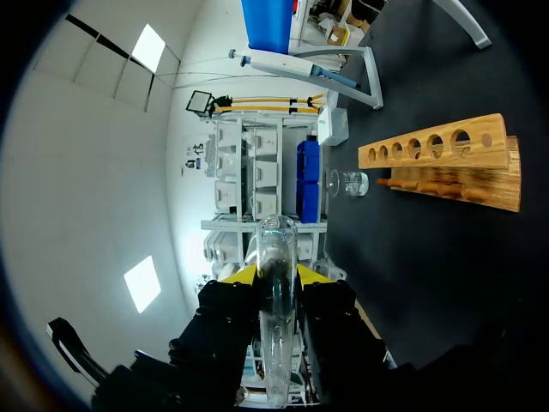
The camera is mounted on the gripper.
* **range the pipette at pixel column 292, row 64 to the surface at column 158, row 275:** 9.3 feet.
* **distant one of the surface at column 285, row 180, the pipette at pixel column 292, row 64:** The surface at column 285, row 180.
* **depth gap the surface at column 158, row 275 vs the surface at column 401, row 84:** 6.0 feet.
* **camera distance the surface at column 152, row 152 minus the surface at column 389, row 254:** 5.4 feet.
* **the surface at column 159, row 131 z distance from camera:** 6.7 feet.
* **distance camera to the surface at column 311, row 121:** 6.8 feet.
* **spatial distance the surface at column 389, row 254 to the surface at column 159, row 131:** 9.2 feet.
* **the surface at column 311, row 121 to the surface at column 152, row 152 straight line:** 7.0 feet.
